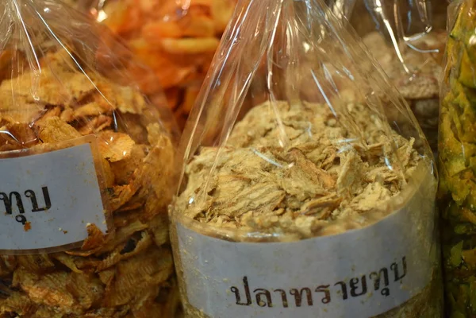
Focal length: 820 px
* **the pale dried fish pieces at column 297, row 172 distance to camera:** 54.8cm
